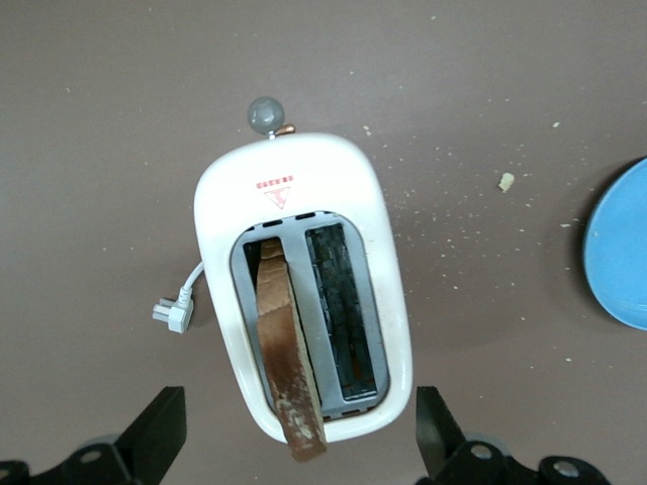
Q1. What's the straight-line gap from fingertip to the blue plate at pixel (617, 231)?
A1. The straight-line distance between the gripper tips and the blue plate at pixel (617, 231) is 41.9 centimetres.

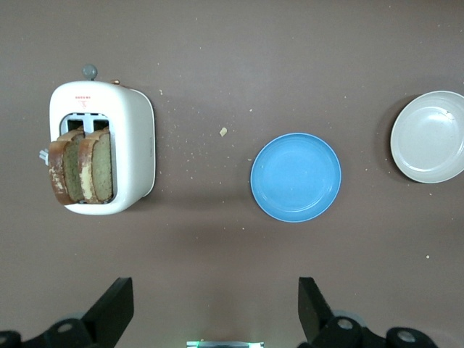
Q2. What's the straight-line gap from fingertip to the slice at pixel (96, 175)?
A2. The straight-line distance between the gripper tips and the slice at pixel (96, 175) is 31.6 centimetres.

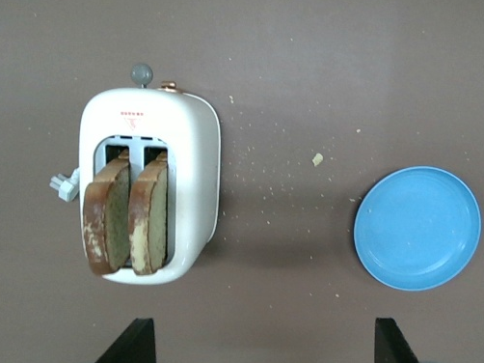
Q3. What's the straight-line gap from fingertip to the slice at pixel (105, 205)?
A3. The straight-line distance between the gripper tips and the slice at pixel (105, 205) is 24.3 centimetres.

